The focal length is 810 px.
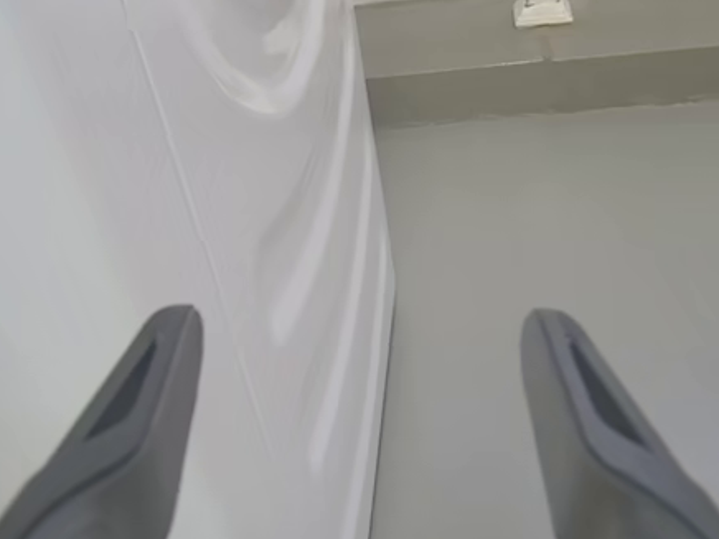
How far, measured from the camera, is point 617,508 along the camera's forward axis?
7.7cm

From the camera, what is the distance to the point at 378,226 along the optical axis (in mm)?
743

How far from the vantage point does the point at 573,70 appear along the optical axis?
106.1 centimetres

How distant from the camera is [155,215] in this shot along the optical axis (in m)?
0.251

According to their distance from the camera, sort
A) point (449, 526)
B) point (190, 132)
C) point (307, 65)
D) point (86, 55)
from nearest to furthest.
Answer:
point (86, 55) → point (190, 132) → point (307, 65) → point (449, 526)

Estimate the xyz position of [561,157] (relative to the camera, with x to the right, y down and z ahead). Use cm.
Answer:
(25.1, -13.8, 101.0)

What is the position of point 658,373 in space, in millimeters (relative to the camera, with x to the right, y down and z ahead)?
(251, 88, 684)

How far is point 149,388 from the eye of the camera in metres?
0.092

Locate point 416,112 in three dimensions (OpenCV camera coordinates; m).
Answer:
(0.080, -0.217, 1.129)

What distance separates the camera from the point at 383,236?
76.1cm

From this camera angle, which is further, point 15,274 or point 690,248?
point 690,248

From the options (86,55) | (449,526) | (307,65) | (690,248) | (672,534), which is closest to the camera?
(672,534)

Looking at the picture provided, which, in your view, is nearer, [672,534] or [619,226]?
[672,534]

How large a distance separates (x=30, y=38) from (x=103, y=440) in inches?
5.48

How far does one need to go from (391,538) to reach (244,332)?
32.7 cm

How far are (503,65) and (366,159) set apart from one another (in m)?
0.454

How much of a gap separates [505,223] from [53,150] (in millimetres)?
752

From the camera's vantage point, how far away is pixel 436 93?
3.637ft

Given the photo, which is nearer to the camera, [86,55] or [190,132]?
[86,55]

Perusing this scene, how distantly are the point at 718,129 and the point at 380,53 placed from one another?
0.460m

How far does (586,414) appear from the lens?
0.087 m

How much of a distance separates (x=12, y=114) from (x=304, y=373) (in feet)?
0.833

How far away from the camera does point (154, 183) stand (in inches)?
9.91
